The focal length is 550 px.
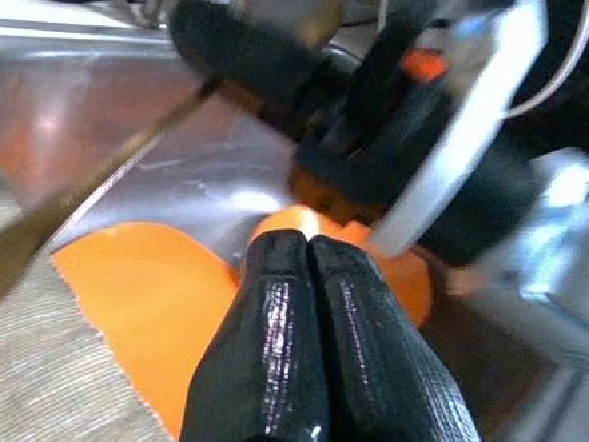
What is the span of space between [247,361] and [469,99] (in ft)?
0.37

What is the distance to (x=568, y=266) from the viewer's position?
0.573 feet

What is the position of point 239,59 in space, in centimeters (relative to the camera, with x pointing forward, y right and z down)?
(17.6, -1.8, -5.3)

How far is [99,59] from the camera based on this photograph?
15.67 inches

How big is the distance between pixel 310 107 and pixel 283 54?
0.02 metres

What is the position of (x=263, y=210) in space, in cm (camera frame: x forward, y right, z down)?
(62.2, -3.6, -1.2)

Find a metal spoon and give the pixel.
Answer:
(38,237)

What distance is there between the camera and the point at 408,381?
0.210 ft

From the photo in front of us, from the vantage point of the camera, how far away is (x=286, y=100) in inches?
6.92

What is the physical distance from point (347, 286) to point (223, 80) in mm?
122

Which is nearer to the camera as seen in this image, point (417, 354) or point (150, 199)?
point (417, 354)

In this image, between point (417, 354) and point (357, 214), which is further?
point (357, 214)

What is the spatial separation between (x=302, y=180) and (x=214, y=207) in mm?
413

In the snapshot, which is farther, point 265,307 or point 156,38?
point 156,38

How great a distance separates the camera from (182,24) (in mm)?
180

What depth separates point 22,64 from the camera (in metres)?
0.34

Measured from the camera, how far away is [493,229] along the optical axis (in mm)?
172

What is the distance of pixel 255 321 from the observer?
68mm
